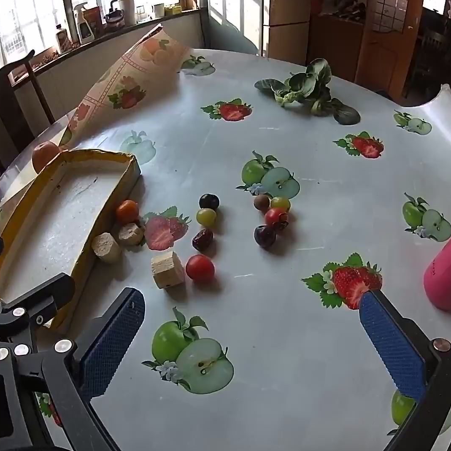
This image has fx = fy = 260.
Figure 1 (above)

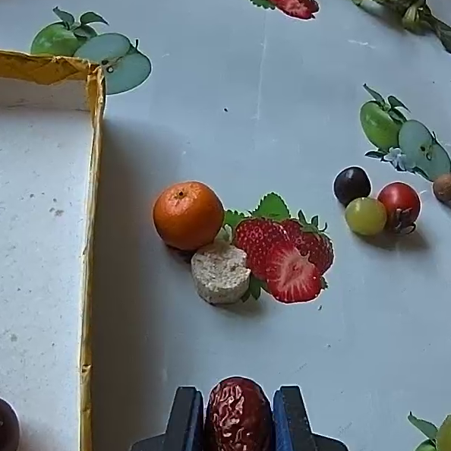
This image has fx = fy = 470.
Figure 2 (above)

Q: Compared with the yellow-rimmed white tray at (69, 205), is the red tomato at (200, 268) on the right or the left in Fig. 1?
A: right
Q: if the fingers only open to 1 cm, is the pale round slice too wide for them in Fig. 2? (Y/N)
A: Y
